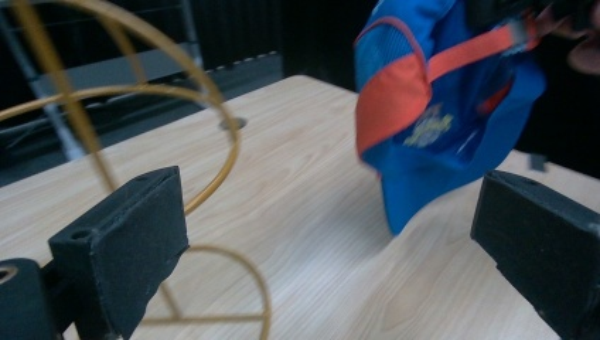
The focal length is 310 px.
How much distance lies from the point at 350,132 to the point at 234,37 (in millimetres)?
2124

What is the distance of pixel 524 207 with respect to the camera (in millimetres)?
76

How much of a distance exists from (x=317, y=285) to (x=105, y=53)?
184.3cm

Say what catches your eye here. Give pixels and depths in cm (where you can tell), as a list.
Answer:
- wire stand [232, 143]
- cap [453, 112]: 26.1 cm

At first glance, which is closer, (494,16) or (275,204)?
(494,16)

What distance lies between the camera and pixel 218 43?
2.272 meters

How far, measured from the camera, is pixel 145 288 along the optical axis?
0.070 meters

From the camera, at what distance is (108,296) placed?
0.058 m

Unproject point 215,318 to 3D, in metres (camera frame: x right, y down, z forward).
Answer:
(-0.074, 0.130, 0.270)

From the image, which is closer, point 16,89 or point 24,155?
point 16,89

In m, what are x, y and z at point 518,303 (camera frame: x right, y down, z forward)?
(0.199, 0.121, 0.277)

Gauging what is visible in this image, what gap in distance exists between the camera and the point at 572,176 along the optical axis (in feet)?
1.378

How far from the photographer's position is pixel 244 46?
2.419m

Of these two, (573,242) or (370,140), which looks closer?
(573,242)

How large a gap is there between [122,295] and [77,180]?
1.503 feet

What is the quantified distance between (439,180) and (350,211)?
11.2cm

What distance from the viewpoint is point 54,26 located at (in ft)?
4.698

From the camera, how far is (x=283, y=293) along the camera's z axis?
28.9 cm
